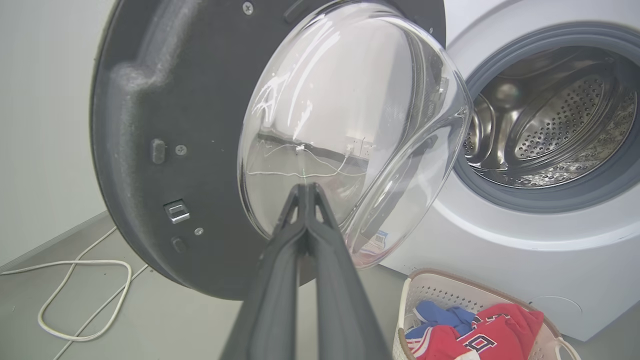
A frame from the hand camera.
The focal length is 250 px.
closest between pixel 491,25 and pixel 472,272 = Pixel 491,25.
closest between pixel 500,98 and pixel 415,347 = Pixel 415,347.
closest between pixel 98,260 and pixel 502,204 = Pixel 502,204.
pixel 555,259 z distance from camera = 496 mm.
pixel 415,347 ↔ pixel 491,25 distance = 604 mm.
